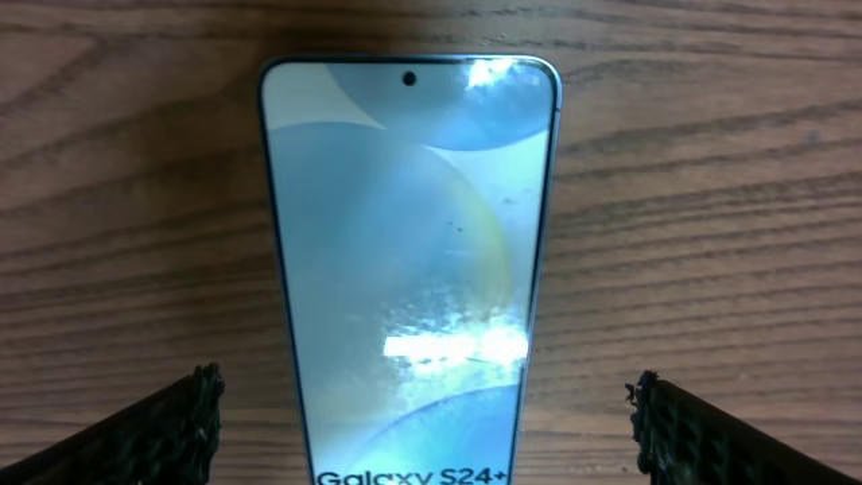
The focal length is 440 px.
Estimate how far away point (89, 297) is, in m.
0.138
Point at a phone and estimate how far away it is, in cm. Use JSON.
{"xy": [411, 139], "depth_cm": 11.3}
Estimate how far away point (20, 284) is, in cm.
13.5
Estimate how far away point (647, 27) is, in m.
0.116
